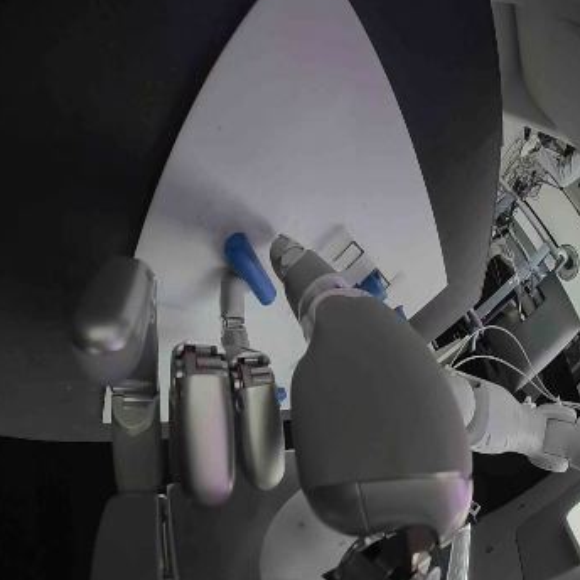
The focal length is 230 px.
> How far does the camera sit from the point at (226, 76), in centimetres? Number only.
7.6
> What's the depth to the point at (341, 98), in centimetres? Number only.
9.9
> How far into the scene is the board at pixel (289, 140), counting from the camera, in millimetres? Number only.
105
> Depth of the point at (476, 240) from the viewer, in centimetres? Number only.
27.7
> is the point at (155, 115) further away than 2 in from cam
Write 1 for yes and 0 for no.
1
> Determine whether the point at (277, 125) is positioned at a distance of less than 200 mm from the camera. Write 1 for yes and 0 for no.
1
